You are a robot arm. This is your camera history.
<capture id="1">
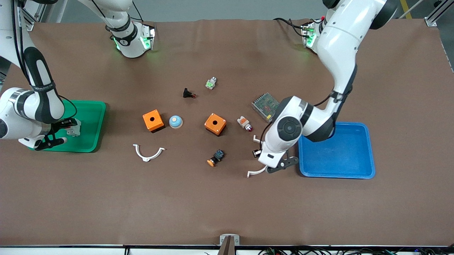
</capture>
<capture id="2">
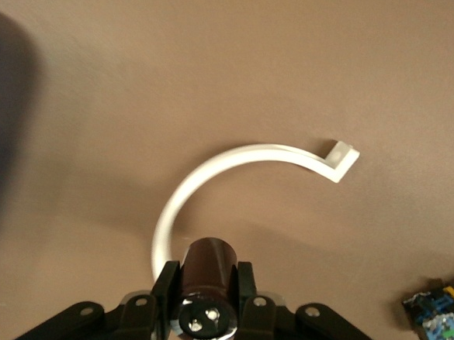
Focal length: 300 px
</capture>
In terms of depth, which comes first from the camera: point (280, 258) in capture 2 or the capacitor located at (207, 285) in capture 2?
The capacitor located at (207, 285) in capture 2.
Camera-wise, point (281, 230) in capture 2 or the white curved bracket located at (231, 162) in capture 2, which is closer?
The white curved bracket located at (231, 162) in capture 2.
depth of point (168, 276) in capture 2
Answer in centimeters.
Around 14.2 centimetres.
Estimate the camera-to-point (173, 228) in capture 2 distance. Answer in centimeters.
Around 22.5 centimetres.
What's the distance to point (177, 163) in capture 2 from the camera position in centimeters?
Around 21.6 centimetres.
